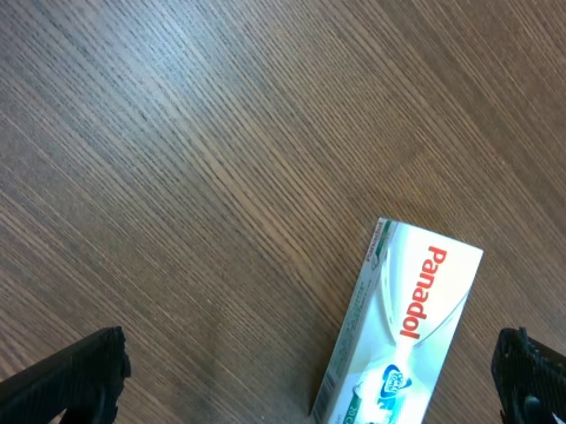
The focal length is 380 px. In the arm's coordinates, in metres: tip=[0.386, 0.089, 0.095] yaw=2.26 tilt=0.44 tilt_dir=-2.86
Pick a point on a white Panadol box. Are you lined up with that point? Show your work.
White Panadol box: pixel (420, 266)
Where the gripper would land: (273, 265)
Gap right in the picture ≈ 0.071 m
Gap up in the picture ≈ 0.003 m
Picture right, in the arm's axes = (cos(yaw), sin(yaw)) = (cos(2.26), sin(2.26)) = (-0.636, 0.772)
Picture up, in the arm's axes = (-sin(yaw), cos(yaw)) = (-0.772, -0.636)
Move = gap right × picture right + gap up × picture up = 0.071 × (-0.636, 0.772) + 0.003 × (-0.772, -0.636) = (-0.047, 0.053) m
New position = tip + move = (0.386, 0.089) + (-0.047, 0.053) = (0.339, 0.142) m
Distance to move = √((-0.047)² + 0.053²) = 0.071 m
Lined up (within 0.02 m)? 0.071 ≥ 0.02, so no
